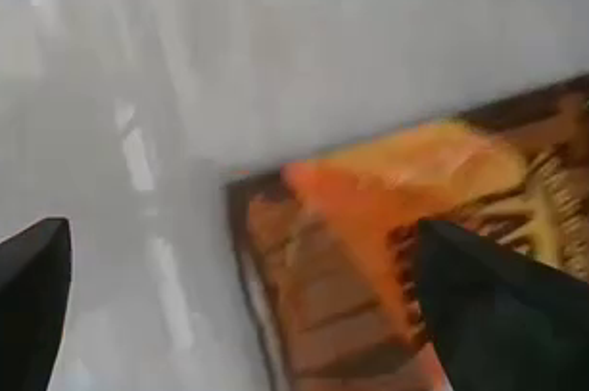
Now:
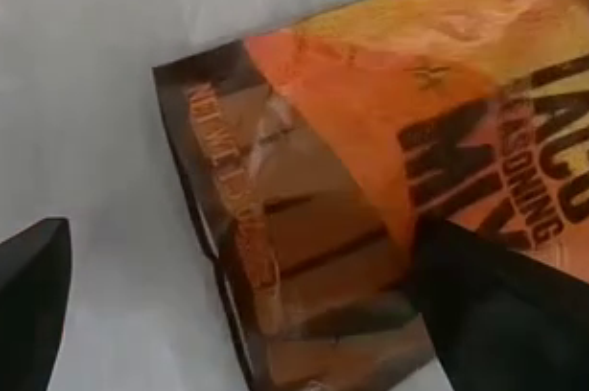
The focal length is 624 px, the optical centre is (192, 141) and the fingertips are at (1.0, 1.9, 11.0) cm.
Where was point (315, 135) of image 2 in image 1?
[332, 233]
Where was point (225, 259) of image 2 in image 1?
[276, 320]
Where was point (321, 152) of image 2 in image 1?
[336, 244]
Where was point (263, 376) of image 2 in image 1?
out of view
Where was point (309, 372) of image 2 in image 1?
out of view
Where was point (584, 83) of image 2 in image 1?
[515, 205]
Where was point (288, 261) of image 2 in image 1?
[313, 318]
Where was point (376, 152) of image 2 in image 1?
[374, 246]
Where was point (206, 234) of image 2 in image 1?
[253, 305]
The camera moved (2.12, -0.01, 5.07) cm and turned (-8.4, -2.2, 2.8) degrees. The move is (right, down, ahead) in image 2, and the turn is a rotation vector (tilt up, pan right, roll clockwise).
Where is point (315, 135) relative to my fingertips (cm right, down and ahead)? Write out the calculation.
Match in image 1: (332, 233)
Lens distortion: small
Without the rotation = (332, 233) rotated by (8.4, 2.2, -2.8) degrees = (358, 134)
Shift in x = 358 − 315 = 43 px
Pixels from centre = 358 − 192 = 166 px
Depth = (focal length × move right − pixels from centre × move ahead) / shift = (624 × 2.12 − 166 × 5.07) / 43 = (1322.88 − 841.62) / 43 = 481.26 / 43 = 11.2 cm
Right of the camera = (x − centre x) × depth / focal length = (315 − 192) × 11.2 / 624 = 2.2 cm
Down from the camera = (y − centre y) × depth / focal length = (135 − 141) × 11.2 / 624 = -0.1 cm
From the fingertips = (right, down, depth) − fingertips = (2.2, -0.1, 11.2) − (1.0, 1.9, 11.0) = (1.2, -2.0, 0.2) cm
Between the fingers? no
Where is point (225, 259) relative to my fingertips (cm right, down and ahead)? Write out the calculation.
Match in image 1: (276, 320)
Lens distortion: small
Without the rotation = (276, 320) rotated by (8.4, 2.2, -2.8) degrees = (304, 220)
Shift in x = 304 − 225 = 79 px
Pixels from centre = 304 − 192 = 112 px
Depth = (focal length × move right − pixels from centre × move ahead) / shift = (624 × 2.12 − 112 × 5.07) / 79 = (1322.88 − 567.84) / 79 = 755.04 / 79 = 9.6 cm
Right of the camera = (x − centre x) × depth / focal length = (225 − 192) × 9.6 / 624 = 0.5 cm
Down from the camera = (y − centre y) × depth / focal length = (259 − 141) × 9.6 / 624 = 1.8 cm
From the fingertips = (right, down, depth) − fingertips = (0.5, 1.8, 9.6) − (1.0, 1.9, 11.0) = (-0.5, -0.1, -1.4) cm
Between the fingers? yes
